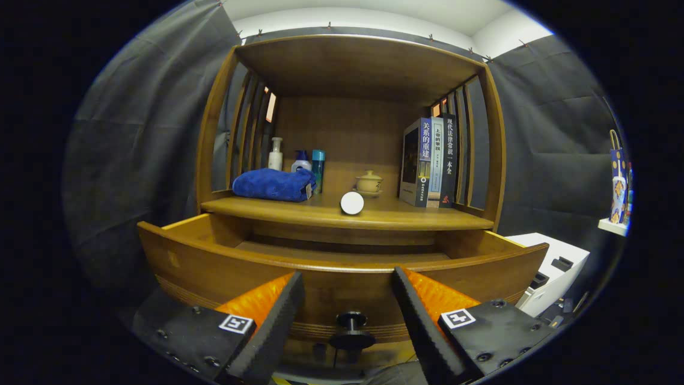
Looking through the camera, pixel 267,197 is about 429 mm away.
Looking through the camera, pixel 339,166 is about 705 mm away.
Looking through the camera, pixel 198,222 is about 272 mm away.
